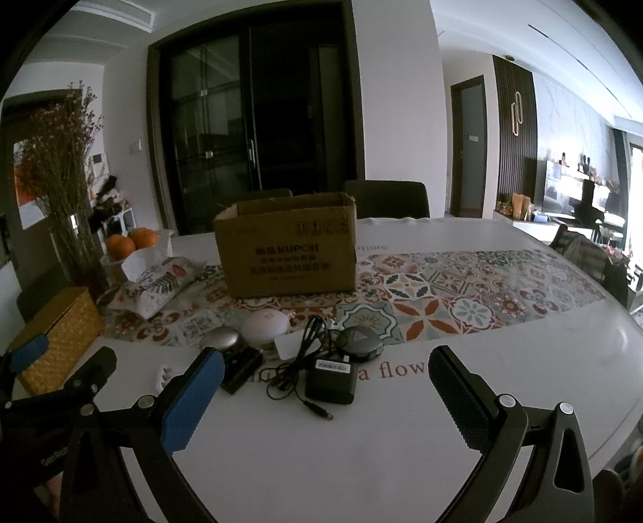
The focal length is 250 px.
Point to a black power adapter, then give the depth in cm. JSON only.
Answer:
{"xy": [331, 380], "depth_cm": 24.0}

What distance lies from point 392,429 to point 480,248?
1.840 feet

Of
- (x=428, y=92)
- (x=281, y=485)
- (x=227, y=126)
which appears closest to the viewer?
(x=281, y=485)

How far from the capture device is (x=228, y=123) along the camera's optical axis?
4.598 feet

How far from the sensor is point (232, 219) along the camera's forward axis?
356 mm

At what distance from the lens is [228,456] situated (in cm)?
18.5

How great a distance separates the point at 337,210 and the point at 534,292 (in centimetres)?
43.3

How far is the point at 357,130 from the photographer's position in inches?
53.18

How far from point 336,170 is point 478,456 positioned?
1.803 metres

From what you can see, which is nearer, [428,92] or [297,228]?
[297,228]

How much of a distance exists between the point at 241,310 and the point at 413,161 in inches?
59.89

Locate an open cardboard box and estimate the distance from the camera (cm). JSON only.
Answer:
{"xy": [287, 251], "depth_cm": 38.5}

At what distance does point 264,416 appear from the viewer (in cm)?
23.1

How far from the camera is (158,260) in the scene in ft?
1.446

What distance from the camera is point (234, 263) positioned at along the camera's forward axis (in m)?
0.393

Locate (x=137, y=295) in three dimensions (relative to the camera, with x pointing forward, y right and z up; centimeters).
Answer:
(36.3, -34.8, -3.4)

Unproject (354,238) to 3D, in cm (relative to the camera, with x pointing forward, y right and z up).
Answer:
(38.2, 4.6, 5.9)

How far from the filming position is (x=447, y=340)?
310mm

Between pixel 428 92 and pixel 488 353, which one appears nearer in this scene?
pixel 488 353
